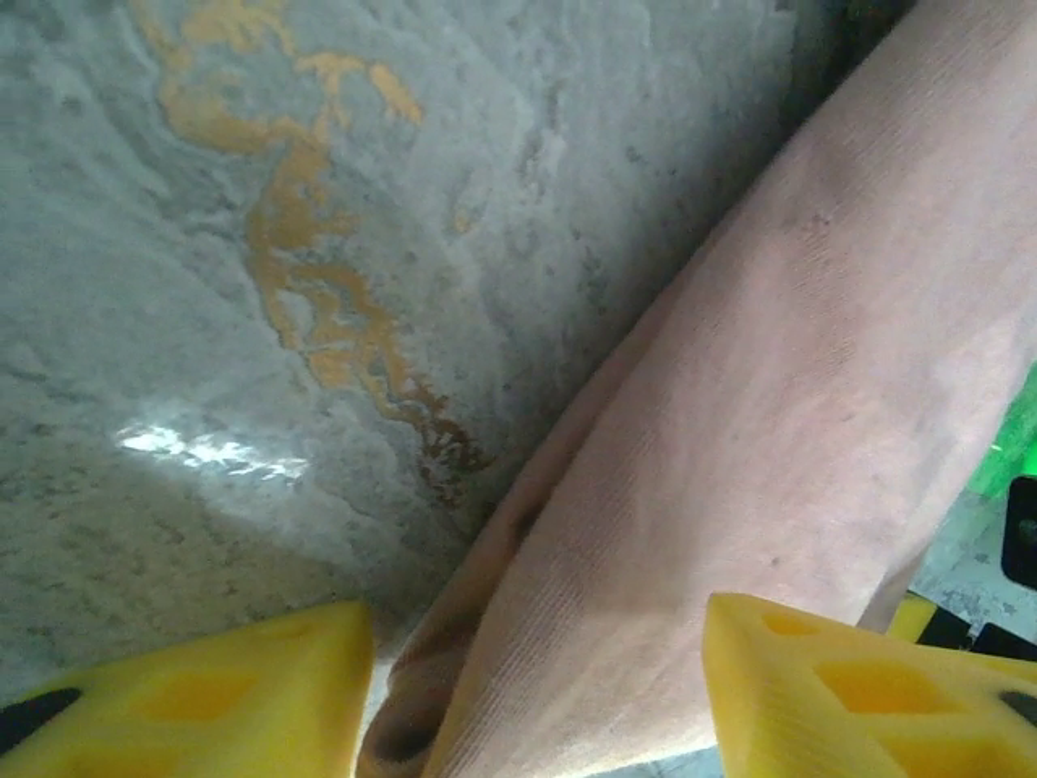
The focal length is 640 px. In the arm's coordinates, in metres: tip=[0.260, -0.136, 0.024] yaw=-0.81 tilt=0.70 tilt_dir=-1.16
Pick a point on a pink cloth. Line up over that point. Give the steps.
Pink cloth: at (775, 441)
Going straight down, the gripper lands at: (535, 629)
Error right in the picture ~ 0.038 m
Error up in the picture ~ 0.022 m
Picture right, in the arm's axes = (cos(yaw), sin(yaw)) = (cos(-0.81), sin(-0.81)) = (0.689, -0.724)
Picture up, in the arm's axes = (-sin(yaw), cos(yaw)) = (0.724, 0.689)
Move = error right * picture right + error up * picture up = 0.038 * (0.689, -0.724) + 0.022 * (0.724, 0.689) = (0.042, -0.012) m
Goal = tip + move = (0.260, -0.136) + (0.042, -0.012) = (0.302, -0.148) m
Length of the move = sqrt(0.042**2 + (-0.012)**2) = 0.044 m
Already lined up (within 0.02 m)? 0.044 >= 0.02, so no
